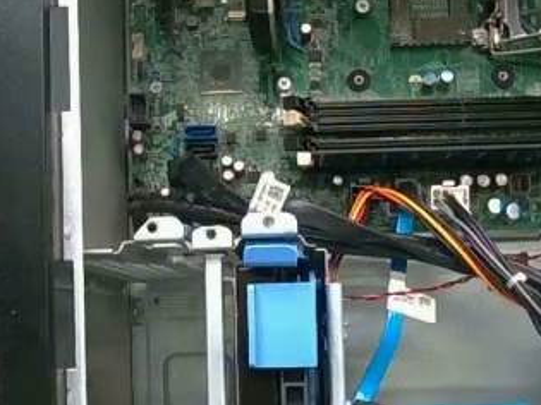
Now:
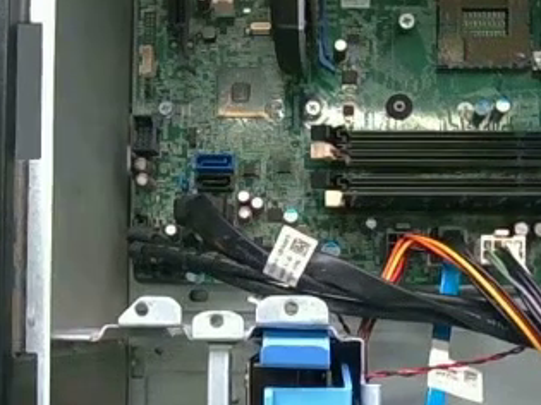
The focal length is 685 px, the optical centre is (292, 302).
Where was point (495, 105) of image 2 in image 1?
[441, 76]
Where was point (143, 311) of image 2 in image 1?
[153, 228]
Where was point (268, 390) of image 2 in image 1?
[251, 285]
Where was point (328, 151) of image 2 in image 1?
[299, 119]
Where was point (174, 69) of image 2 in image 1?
[162, 53]
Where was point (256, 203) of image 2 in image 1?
[238, 166]
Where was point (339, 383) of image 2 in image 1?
[306, 280]
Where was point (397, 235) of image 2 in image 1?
[359, 188]
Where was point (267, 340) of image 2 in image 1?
[249, 247]
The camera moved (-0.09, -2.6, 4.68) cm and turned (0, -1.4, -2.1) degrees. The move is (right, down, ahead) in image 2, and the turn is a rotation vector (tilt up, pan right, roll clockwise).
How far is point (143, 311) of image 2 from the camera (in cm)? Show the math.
In image 1: (153, 228)
Lens distortion: small
With the camera's turn undone = (153, 228) rotated by (0, 1.4, 2.1) degrees = (173, 224)
Parallax in y = 224 − 311 = -87 px
Pixels from centre = 224 − 302 = -78 px
Depth = (focal length × move down − pixels from centre × move ahead) ÷ parallax = (685 × (-2.6) − (-78) × 4.68) ÷ (-87) = (-1781 − (-365.04)) ÷ (-87) = -1415.96 ÷ (-87) = 16.3 cm
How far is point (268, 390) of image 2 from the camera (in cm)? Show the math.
In image 1: (251, 285)
Lens distortion: small
With the camera's turn undone = (251, 285) rotated by (0, 1.4, 2.1) degrees = (268, 284)
Parallax in y = 284 − 390 = -106 px
Pixels from centre = 284 − 302 = -18 px
Depth = (focal length × move down − pixels from centre × move ahead) ÷ parallax = (685 × (-2.6) − (-18) × 4.68) ÷ (-106) = (-1781 − (-84.24)) ÷ (-106) = -1696.76 ÷ (-106) = 16.0 cm
